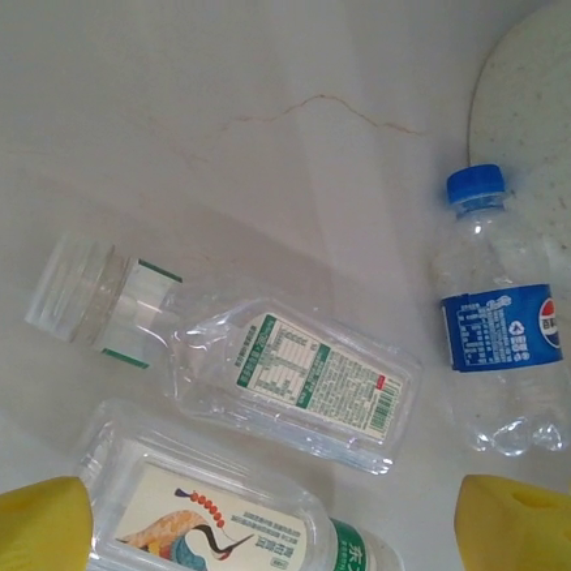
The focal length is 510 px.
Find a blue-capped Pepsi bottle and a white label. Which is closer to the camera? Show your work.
Blue-capped Pepsi bottle: pixel (511, 385), depth: about 27.1 cm
White label: pixel (192, 524), depth: about 17.9 cm
Compare the depths: 17.9 < 27.1
Answer: white label
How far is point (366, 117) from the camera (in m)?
0.284
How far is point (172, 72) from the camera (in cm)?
23.8
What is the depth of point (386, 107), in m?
0.290
